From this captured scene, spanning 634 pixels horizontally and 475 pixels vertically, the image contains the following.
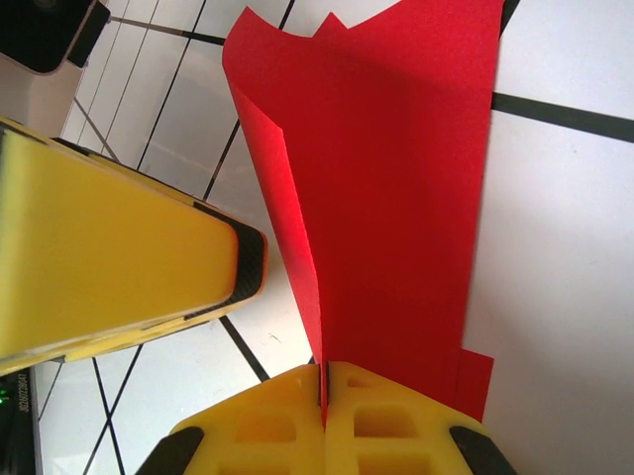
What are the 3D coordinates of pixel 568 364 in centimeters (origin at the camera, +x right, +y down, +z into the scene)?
(4.6, 2.2, 7.0)

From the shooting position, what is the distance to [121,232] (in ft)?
0.215

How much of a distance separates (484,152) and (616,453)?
61 millimetres

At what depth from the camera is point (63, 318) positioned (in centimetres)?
6.1

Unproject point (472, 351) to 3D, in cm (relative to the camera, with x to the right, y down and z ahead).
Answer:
(3.3, 2.3, 8.2)

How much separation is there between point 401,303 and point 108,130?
12.76 inches

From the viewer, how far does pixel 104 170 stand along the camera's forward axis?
66 millimetres

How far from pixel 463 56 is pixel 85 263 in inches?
3.75

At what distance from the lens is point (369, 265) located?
10.1cm

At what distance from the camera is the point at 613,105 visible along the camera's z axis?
7.3 centimetres

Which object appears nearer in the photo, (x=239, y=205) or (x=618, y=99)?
(x=618, y=99)

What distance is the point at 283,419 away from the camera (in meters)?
0.070

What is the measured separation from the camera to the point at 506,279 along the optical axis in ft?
0.265

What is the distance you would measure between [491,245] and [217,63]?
0.573ft

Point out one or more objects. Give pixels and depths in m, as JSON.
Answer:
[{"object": "red paper", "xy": [396, 198], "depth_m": 0.101}]

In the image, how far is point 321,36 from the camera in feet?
0.458

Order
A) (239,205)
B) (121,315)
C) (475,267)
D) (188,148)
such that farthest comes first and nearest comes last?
1. (188,148)
2. (239,205)
3. (475,267)
4. (121,315)

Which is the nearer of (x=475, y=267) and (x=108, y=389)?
(x=475, y=267)
